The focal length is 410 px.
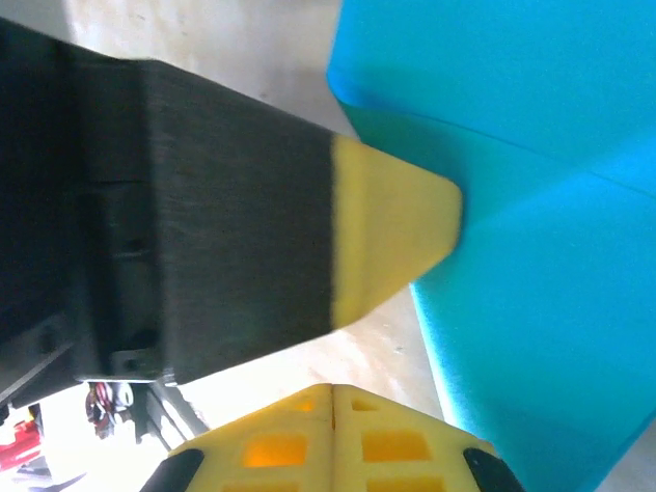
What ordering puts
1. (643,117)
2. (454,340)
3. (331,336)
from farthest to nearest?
1. (331,336)
2. (454,340)
3. (643,117)

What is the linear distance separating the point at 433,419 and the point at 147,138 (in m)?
0.07

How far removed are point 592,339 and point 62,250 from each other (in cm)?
10.4

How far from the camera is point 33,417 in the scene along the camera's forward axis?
2.400 ft

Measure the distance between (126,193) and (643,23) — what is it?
0.09 m

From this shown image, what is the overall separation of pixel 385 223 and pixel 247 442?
1.79 inches

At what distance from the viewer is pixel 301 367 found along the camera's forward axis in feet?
0.50

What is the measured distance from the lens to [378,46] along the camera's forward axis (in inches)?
4.10

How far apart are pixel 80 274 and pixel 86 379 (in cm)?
2.4

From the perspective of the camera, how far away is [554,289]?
0.279ft

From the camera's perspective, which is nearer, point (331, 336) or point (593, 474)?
point (593, 474)

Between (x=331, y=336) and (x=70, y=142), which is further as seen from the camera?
(x=331, y=336)

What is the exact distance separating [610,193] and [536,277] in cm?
2.2

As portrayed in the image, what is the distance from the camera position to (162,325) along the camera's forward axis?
0.244ft

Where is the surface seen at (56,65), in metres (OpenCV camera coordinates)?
(-0.046, -0.030, 0.068)

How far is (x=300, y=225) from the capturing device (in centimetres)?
7.1

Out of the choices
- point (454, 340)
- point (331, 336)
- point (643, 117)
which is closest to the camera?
point (643, 117)

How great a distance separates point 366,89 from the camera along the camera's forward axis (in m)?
0.11

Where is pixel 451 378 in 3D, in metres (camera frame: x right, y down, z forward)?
(0.033, 0.035, 0.108)

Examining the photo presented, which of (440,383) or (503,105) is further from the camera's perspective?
(440,383)

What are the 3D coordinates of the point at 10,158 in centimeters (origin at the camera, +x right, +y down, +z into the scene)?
(-4.8, -1.3, 6.1)

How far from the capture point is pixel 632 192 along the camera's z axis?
0.07 meters

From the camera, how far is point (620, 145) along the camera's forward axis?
74mm
